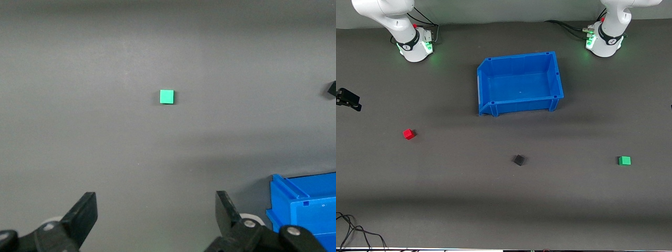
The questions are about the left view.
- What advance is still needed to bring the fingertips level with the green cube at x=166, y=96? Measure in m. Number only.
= 0.394
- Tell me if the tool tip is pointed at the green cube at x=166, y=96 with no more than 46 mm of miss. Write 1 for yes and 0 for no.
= 0
